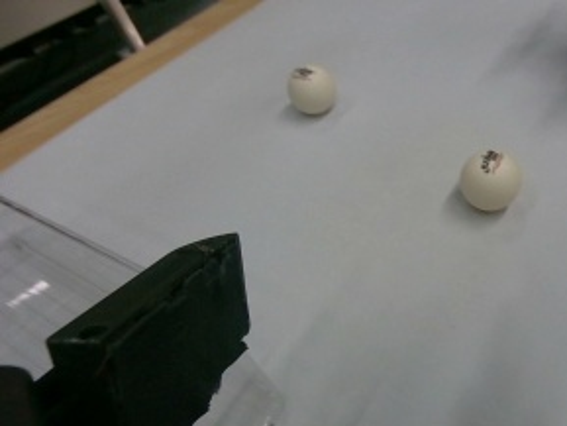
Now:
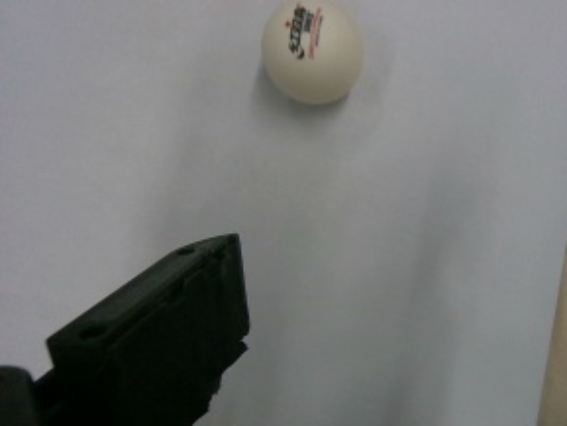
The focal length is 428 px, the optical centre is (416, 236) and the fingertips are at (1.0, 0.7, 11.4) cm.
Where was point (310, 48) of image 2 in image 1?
[494, 168]
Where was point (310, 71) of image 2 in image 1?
[489, 182]
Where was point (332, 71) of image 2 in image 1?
[501, 188]
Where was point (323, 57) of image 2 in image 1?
[499, 176]
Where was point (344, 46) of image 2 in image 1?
[512, 177]
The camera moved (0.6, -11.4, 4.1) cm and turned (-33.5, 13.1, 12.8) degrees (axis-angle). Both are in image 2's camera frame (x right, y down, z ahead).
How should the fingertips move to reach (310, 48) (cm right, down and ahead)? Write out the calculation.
Same point in image 1: (494, 168)
Lens distortion: small
With the camera's turn undone = (494, 168) rotated by (33.5, -13.1, -12.8) degrees = (345, -163)
Shift in y = -163 - 48 = -211 px
Pixels from centre = -163 - 236 = -399 px
Depth = (focal length * move down - pixels from centre * move ahead) / shift = (428 * (-11.4) - (-399) * 4.1) / (-211) = (-4879.2 - (-1635.9)) / (-211) = -3243.3 / (-211) = 15.4 cm
Right of the camera = (x - centre x) * depth / focal length = (310 - 416) * 15.4 / 428 = -3.8 cm
Down from the camera = (y - centre y) * depth / focal length = (48 - 236) * 15.4 / 428 = -6.8 cm
Offset = (right, down, depth) - fingertips = (-3.8, -6.8, 15.4) - (1.0, 0.7, 11.4) = (-4.8, -7.5, 4.0) cm
Would the fingertips close on that exact spot? no
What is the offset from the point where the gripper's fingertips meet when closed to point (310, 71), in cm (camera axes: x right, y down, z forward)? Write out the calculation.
Same point in image 1: (489, 182)
Lens distortion: small
With the camera's turn undone = (489, 182) rotated by (33.5, -13.1, -12.8) degrees = (343, -137)
Shift in y = -137 - 71 = -208 px
Pixels from centre = -137 - 236 = -373 px
Depth = (focal length * move down - pixels from centre * move ahead) / shift = (428 * (-11.4) - (-373) * 4.1) / (-208) = (-4879.2 - (-1529.3)) / (-208) = -3349.9 / (-208) = 16.1 cm
Right of the camera = (x - centre x) * depth / focal length = (310 - 416) * 16.1 / 428 = -4.0 cm
Down from the camera = (y - centre y) * depth / focal length = (71 - 236) * 16.1 / 428 = -6.2 cm
Offset = (right, down, depth) - fingertips = (-4.0, -6.2, 16.1) - (1.0, 0.7, 11.4) = (-5.0, -6.9, 4.7) cm
Would the fingertips close on that exact spot? no
